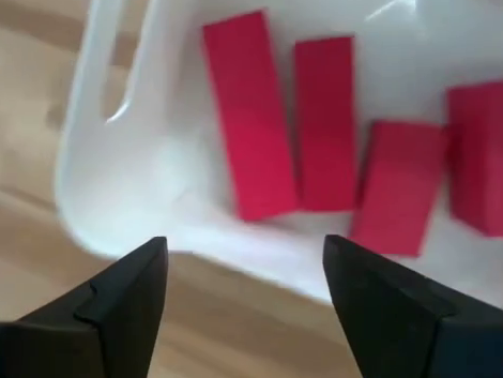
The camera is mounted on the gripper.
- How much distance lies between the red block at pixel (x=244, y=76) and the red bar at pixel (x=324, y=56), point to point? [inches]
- Just about 1.4 inches.
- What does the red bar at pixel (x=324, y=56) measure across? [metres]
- That'd be about 0.025 metres.
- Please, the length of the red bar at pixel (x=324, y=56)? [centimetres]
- About 7.5 centimetres, I think.
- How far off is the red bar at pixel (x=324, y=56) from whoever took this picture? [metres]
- Depth: 0.149 metres.
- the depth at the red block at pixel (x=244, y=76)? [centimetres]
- I'd estimate 15.3 centimetres.
